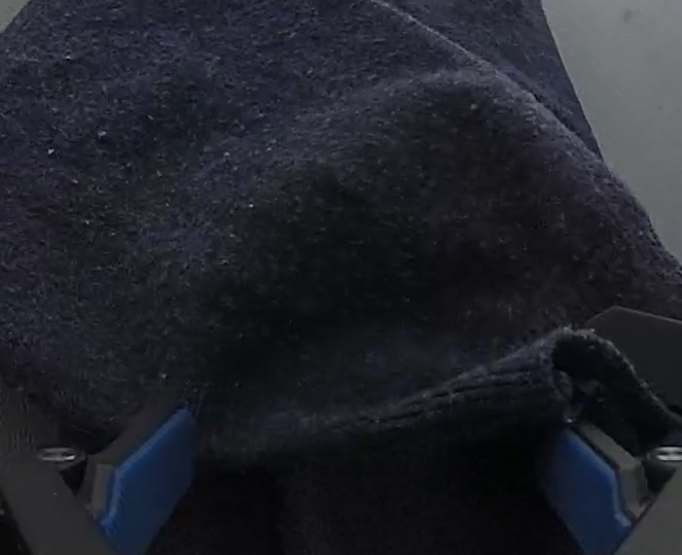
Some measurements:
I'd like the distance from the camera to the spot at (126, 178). 188 millimeters
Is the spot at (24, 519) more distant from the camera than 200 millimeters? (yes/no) No
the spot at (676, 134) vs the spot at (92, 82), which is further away The spot at (676, 134)
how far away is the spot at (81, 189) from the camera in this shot 185 millimeters
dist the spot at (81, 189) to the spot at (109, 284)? 29 millimeters
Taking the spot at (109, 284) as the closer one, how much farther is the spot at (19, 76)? 26 millimeters
